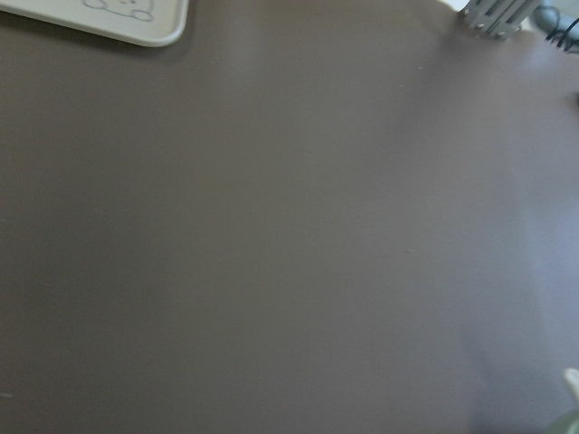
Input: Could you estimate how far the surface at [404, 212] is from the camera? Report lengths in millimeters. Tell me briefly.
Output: Depth: 400 millimetres.
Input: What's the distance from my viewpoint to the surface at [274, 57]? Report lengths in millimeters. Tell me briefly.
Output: The depth is 430 millimetres.
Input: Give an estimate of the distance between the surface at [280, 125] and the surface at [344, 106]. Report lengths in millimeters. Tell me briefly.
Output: Somewhere around 78 millimetres.
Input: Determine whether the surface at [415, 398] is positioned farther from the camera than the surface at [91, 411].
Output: Yes
